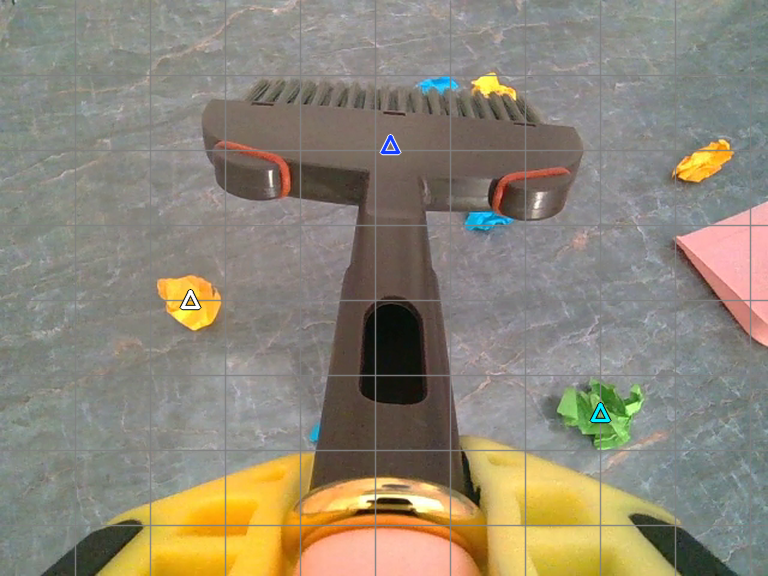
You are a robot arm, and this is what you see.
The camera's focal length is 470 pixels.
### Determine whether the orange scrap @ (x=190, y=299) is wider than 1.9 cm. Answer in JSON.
{"result": true}

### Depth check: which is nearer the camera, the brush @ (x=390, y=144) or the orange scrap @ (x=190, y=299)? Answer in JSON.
{"result": "brush"}

